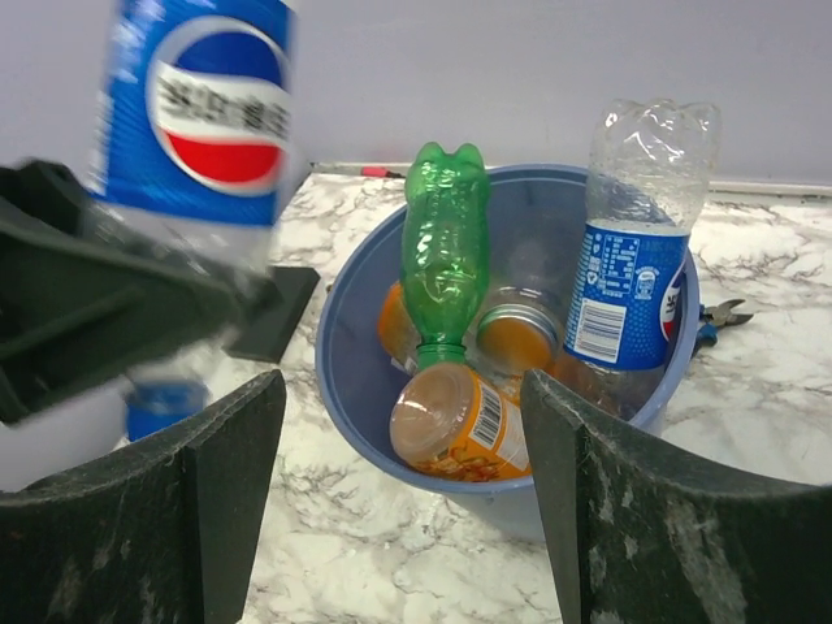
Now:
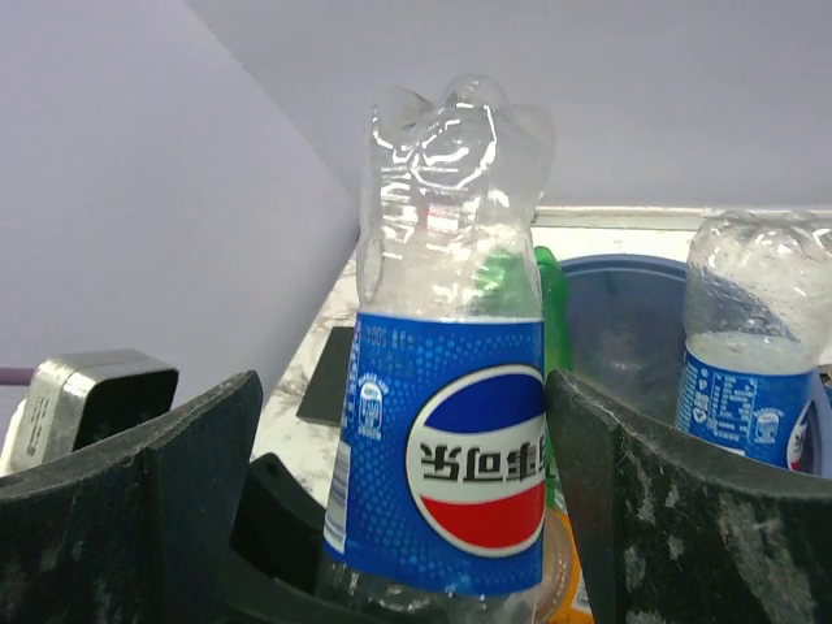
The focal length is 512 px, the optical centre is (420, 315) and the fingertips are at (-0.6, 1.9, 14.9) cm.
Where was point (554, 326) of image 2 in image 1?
[476, 225]
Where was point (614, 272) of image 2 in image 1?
[532, 182]
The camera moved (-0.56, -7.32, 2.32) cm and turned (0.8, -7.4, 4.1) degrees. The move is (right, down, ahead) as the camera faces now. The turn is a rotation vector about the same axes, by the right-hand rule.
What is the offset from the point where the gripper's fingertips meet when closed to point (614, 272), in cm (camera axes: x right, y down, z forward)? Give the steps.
Same point in image 1: (532, 182)
Lens distortion: small
Corrected for the turn = (532, 182) rotated by (-0.8, 7.4, -4.1) degrees = (593, 175)
Shift in y = 175 - 272 = -97 px
Pixels from centre = 175 - 315 = -140 px
Depth = (focal length * move down - pixels from centre * move ahead) / shift = (512 * (-7.32) - (-140) * 2.32) / (-97) = (-3747.84 - (-324.8)) / (-97) = -3423.04 / (-97) = 35.3 cm
Right of the camera = (x - centre x) * depth / focal length = (614 - 420) * 35.3 / 512 = 13.4 cm
Down from the camera = (y - centre y) * depth / focal length = (272 - 315) * 35.3 / 512 = -3.0 cm
Offset = (right, down, depth) - fingertips = (13.4, -3.0, 35.3) - (-0.6, 1.9, 14.9) = (14.0, -4.9, 20.4) cm
Between the fingers? no
